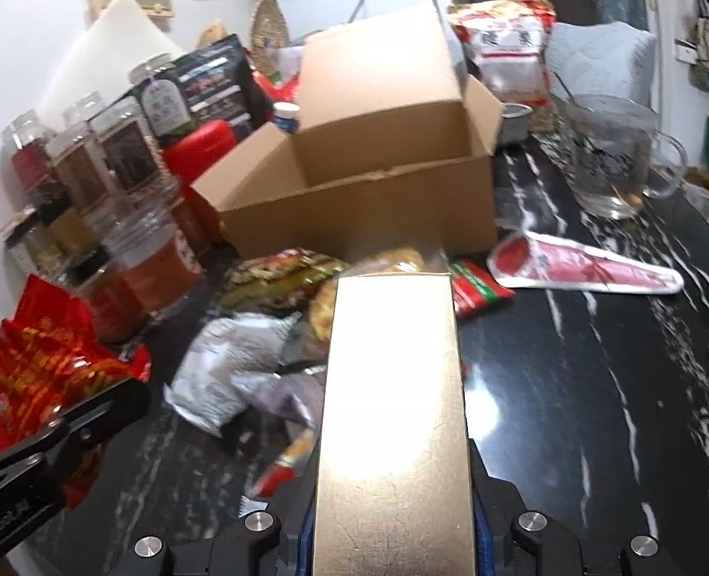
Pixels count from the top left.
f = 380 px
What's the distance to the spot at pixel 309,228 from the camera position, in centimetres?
32.3
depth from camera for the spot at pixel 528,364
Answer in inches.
8.3
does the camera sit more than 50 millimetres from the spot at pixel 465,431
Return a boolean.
true
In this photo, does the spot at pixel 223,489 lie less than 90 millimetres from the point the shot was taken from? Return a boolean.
false
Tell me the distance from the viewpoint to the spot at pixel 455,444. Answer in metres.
0.081
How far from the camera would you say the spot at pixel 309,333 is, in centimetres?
25.8
